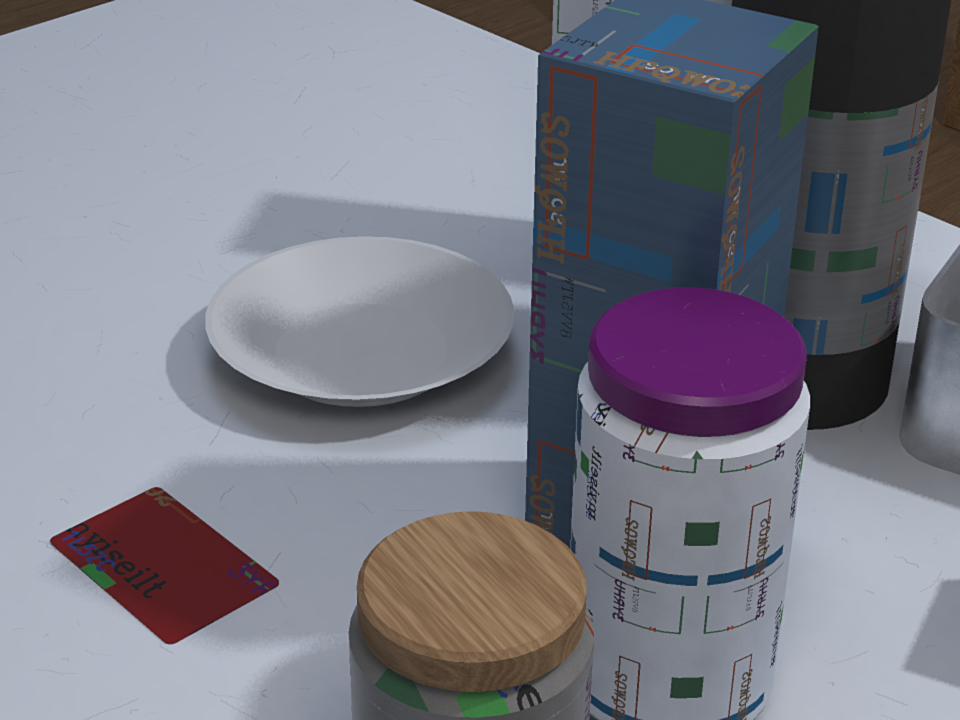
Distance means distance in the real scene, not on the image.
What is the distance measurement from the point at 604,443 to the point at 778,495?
60 mm

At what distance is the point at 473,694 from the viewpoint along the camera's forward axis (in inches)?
19.97

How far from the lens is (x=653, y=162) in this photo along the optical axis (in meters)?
0.606

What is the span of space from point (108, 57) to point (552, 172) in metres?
0.582

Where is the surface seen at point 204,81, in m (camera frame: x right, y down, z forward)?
(-0.169, -0.171, 1.107)

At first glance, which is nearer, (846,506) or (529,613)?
(529,613)

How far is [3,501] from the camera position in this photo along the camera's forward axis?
0.754m

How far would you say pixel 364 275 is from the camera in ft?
2.914

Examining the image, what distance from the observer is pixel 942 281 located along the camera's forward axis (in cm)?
77.8

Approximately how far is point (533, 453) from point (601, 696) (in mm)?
107

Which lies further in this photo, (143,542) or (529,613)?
(143,542)

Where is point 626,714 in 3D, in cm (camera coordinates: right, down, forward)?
(5.1, 12.4, 63.0)

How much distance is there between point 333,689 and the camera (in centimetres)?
66.2

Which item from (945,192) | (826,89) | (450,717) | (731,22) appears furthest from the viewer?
(945,192)

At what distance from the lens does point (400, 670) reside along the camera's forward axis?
509 mm

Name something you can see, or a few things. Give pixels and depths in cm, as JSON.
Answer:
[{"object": "card", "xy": [164, 564], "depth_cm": 71.9}, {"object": "plate", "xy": [359, 319], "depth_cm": 86.9}]

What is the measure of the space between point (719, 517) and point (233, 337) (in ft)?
1.063

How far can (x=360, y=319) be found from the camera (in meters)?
0.869
